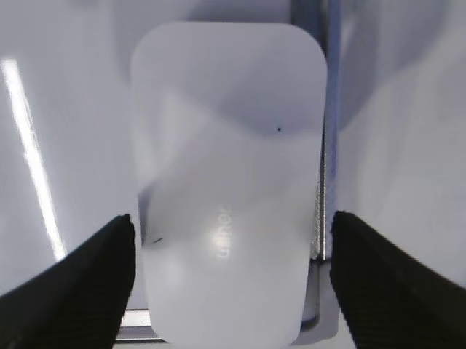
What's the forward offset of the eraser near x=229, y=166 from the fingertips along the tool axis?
around 0.006 m

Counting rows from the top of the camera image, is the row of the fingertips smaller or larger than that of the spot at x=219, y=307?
smaller

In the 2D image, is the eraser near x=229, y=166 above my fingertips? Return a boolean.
true

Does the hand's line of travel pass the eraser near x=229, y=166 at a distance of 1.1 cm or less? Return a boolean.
false

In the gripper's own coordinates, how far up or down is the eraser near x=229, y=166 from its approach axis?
up 0.023 m

